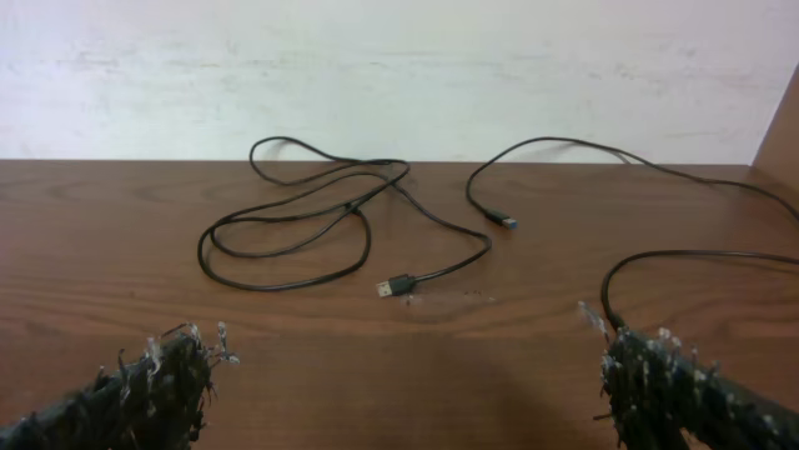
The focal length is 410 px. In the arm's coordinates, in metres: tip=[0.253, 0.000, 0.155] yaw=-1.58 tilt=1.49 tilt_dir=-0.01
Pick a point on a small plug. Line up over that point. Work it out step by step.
Small plug: pixel (397, 286)
Going straight down, the gripper lands: below the image
Gap right in the image ≈ -0.001 m
Gap up in the image ≈ 0.217 m
Image right, in the arm's axes = (cos(yaw), sin(yaw)) = (cos(-1.58), sin(-1.58)) = (-0.009, -1.000)
Image up, in the arm's axes = (-sin(yaw), cos(yaw)) = (1.000, -0.009)
Move = gap right × image right + gap up × image up = -0.001 × (-0.009, -1.000) + 0.217 × (1.000, -0.009) = (0.217, -0.001) m
Goal = tip + move = (0.253, 0.000) + (0.217, -0.001) = (0.470, -0.001) m
Distance to move = √(0.217² + (-0.001)²) = 0.217 m
Lined up before the move (within 0.02 m)? 0.217 ≥ 0.02, so no
